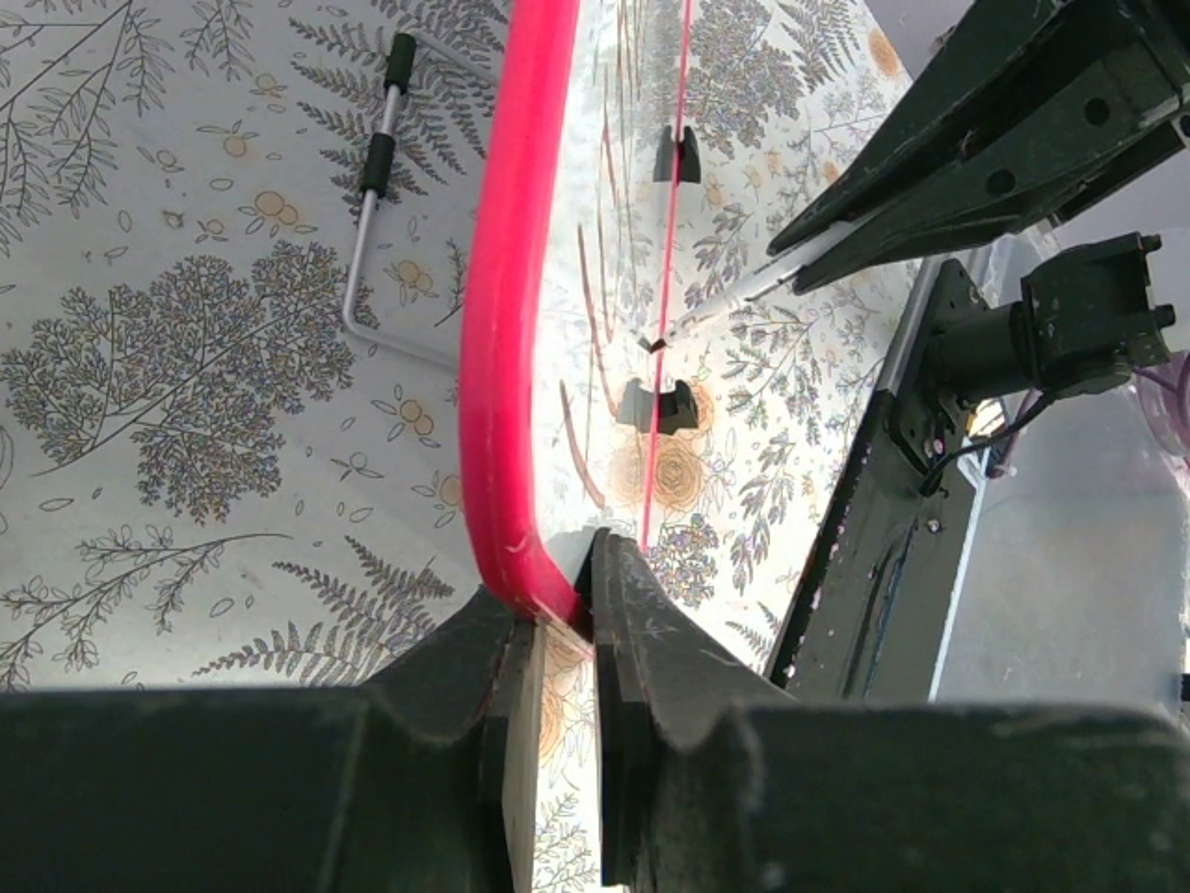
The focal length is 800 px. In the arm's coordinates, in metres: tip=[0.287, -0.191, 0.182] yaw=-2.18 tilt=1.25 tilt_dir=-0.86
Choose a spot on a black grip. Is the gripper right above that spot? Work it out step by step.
Black grip: pixel (400, 60)
Where the gripper would land: (292, 621)
Error right in the picture ≈ 0.016 m
Error up in the picture ≈ 0.241 m
Picture right, in the arm's axes = (cos(yaw), sin(yaw)) = (cos(-2.18), sin(-2.18)) = (-0.572, -0.820)
Picture up, in the arm's axes = (-sin(yaw), cos(yaw)) = (0.820, -0.572)
Move = error right · picture right + error up · picture up = 0.016 · (-0.572, -0.820) + 0.241 · (0.820, -0.572) = (0.188, -0.151) m
Goal = tip + move = (0.287, -0.191) + (0.188, -0.151) = (0.475, -0.342) m
Distance to move = √(0.188² + (-0.151)²) = 0.241 m
Lined up (within 0.02 m)? 0.241 ≥ 0.02, so no
